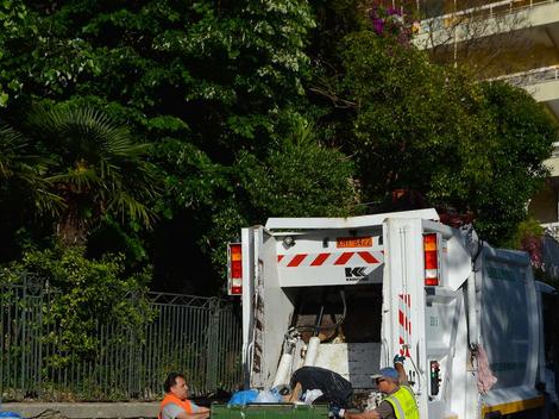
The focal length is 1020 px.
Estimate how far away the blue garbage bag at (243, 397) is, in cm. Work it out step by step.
Edge pixels: (229, 399), (257, 395)
Physical size ≈ 24.9 cm
Size in pixels = √((257 - 229)² + (399 - 395)²) = 28 px
Depth = focal length × physical size / size in pixels = 1020 × 24.9 / 28 = 907.1 cm
